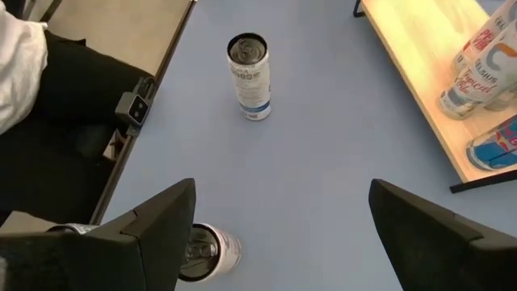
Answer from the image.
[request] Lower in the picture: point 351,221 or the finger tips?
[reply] In the picture, point 351,221 appears lower than the finger tips.
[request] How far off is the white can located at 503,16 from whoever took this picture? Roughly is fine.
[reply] It's 30 cm away.
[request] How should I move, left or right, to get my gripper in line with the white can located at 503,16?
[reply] Right, no doubt.
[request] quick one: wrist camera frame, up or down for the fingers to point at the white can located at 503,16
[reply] Up, as the camera sees it.
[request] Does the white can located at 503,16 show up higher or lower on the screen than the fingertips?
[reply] In the picture, the white can located at 503,16 appears higher than the fingertips.
